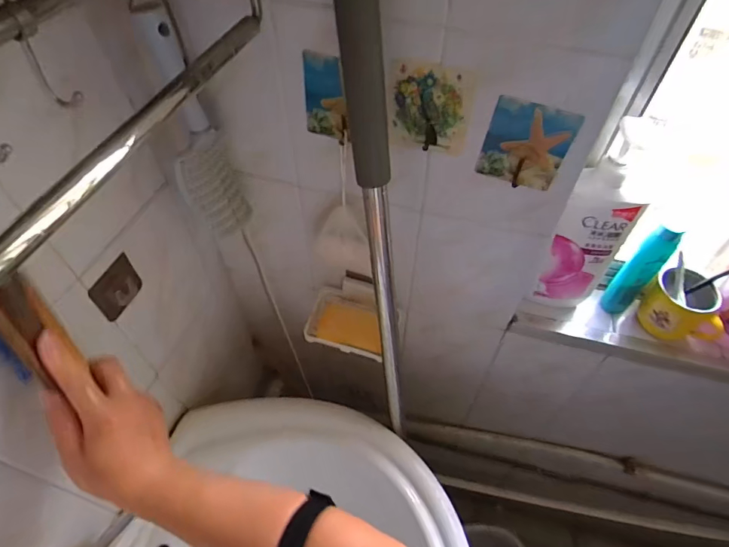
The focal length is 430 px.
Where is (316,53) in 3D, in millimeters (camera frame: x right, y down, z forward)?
(-42, -199, 400)

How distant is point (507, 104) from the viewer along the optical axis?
0.379 meters

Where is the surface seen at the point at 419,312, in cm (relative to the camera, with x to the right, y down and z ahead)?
(8.6, 6.0, 66.7)

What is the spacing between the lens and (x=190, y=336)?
666 millimetres

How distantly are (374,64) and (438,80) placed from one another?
6.9 cm

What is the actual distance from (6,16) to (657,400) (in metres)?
0.922

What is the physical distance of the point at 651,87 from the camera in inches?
16.59

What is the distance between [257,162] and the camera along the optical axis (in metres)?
0.522

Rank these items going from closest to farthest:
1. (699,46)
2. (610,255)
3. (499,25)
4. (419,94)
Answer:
(499,25), (419,94), (610,255), (699,46)

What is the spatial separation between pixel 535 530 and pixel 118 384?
1.349 meters

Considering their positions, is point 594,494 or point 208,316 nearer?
point 208,316

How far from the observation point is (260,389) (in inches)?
36.24

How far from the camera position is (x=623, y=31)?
0.309 m

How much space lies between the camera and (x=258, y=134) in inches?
19.40

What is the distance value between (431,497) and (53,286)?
537 mm

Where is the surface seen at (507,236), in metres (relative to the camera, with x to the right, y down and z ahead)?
(0.172, -0.045, 0.506)

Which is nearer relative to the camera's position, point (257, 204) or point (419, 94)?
point (419, 94)

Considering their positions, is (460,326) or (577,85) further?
(460,326)

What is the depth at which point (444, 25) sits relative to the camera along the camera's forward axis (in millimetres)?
347

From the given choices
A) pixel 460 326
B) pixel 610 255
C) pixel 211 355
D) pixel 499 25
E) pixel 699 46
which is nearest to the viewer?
pixel 499 25

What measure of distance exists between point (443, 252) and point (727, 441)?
2.341 ft

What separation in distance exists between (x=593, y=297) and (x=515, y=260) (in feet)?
0.554

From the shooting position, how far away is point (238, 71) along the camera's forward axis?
0.440 metres
